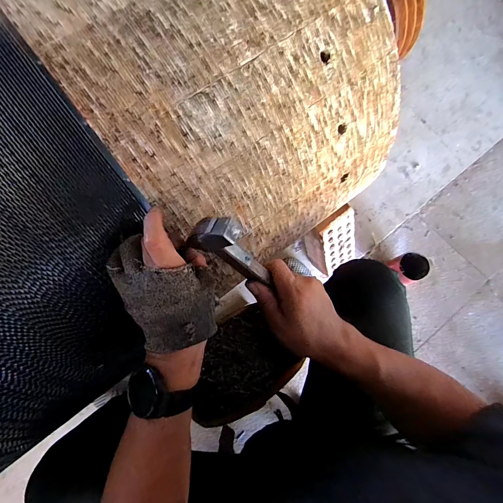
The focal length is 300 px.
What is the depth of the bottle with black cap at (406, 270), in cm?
89.8
